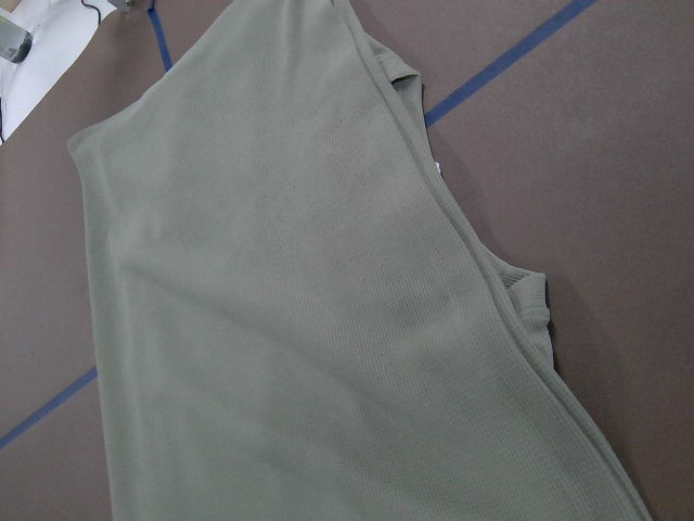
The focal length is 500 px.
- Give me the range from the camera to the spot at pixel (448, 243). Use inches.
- About 11.4 inches.
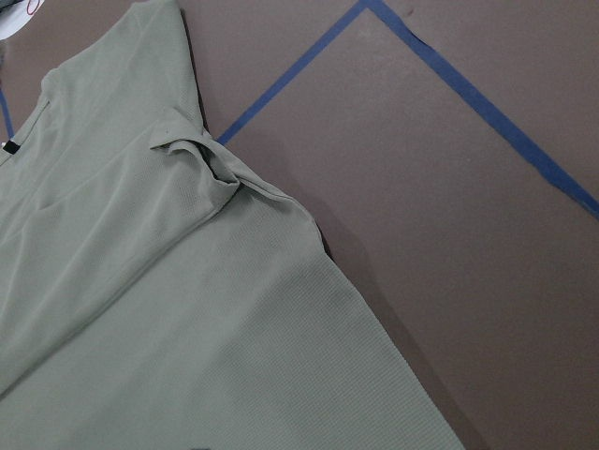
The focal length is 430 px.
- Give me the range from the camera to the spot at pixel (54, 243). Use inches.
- About 17.3 inches.
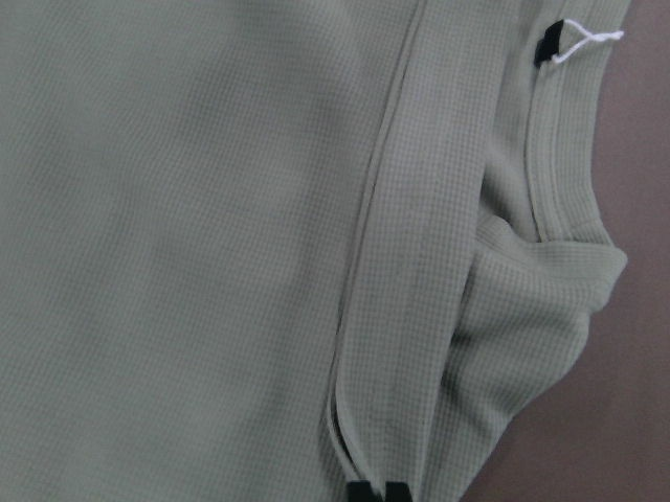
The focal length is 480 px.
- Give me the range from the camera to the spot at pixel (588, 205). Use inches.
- About 7.5 inches.
